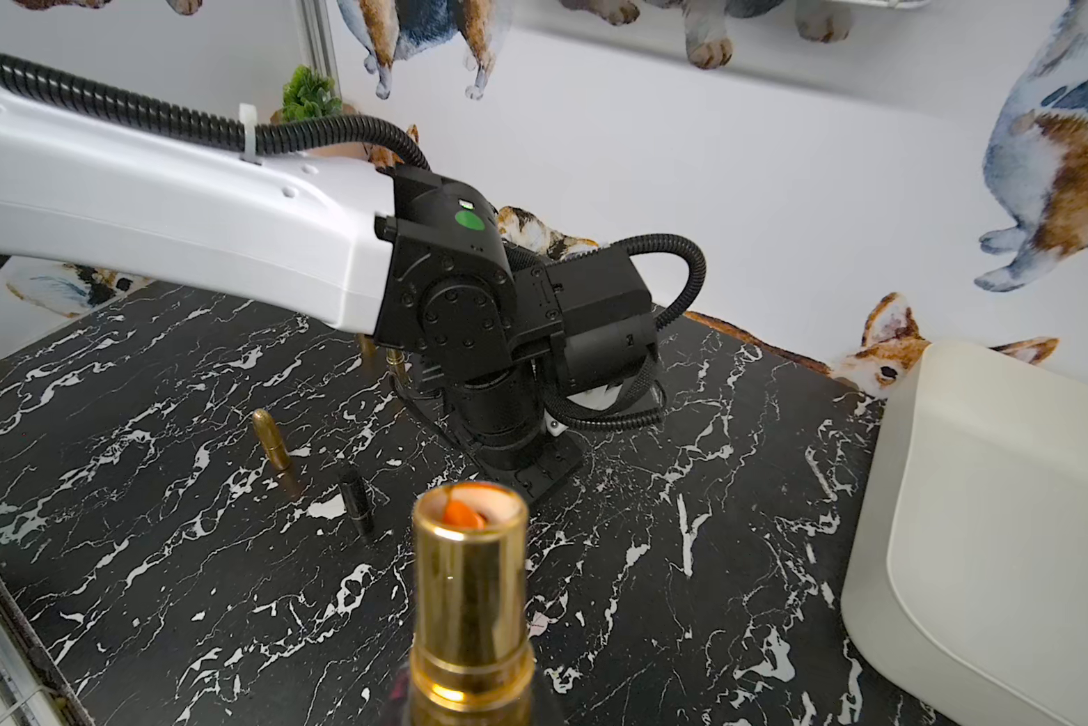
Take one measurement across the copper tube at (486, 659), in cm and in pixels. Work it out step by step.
Actual size ~ 1.8 cm
Opposite edges: (410, 659), (533, 659)
Size in the image = 533 - 410 = 123 px
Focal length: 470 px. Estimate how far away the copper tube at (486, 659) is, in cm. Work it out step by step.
Distance = focal length * actual size / size in the image = 470 * 1.8 / 123 = 6.9 cm
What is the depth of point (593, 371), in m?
0.261
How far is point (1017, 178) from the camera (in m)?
0.405
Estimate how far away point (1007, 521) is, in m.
0.433
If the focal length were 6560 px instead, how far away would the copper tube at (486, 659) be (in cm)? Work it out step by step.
Distance = focal length * actual size / size in the image = 6560 * 1.8 / 123 = 96.0 cm
